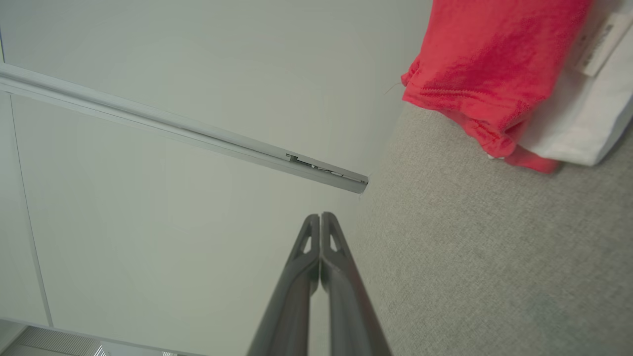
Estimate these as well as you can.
How far off is the red garment at column 484, row 55 from whoever took this picture? Don't use digits.
=> six inches
Report the depth value at the surface at column 175, row 131. Don't use digits.
=> twenty-seven inches
camera to the surface at column 463, row 88 distance pls
Don't use digits.
=> six inches
Camera-to-surface at column 262, row 133 range? Don't use digits.
=> twenty-seven inches
